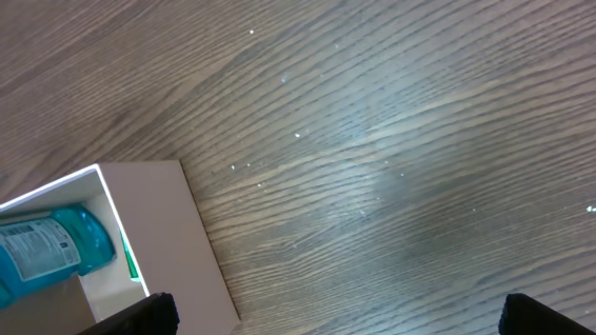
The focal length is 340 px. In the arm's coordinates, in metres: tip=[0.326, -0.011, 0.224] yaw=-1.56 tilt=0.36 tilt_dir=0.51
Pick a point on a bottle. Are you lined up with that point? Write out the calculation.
Bottle: pixel (55, 243)
Where the gripper would land: (378, 197)
Error right in the image ≈ -0.313 m
Error up in the image ≈ -0.050 m
Image right, in the arm's axes = (cos(yaw), sin(yaw)) = (cos(-1.56), sin(-1.56)) = (0.011, -1.000)
Image up, in the arm's axes = (-sin(yaw), cos(yaw)) = (1.000, 0.011)
Move = error right * image right + error up * image up = -0.313 * (0.011, -1.000) + (-0.050) * (1.000, 0.011) = (-0.053, 0.312) m
Goal = tip + move = (0.326, -0.011) + (-0.053, 0.312) = (0.273, 0.301) m
Length of the move = sqrt((-0.053)^2 + 0.312^2) = 0.316 m
Lined up (within 0.02 m)? 0.316 >= 0.02, so no
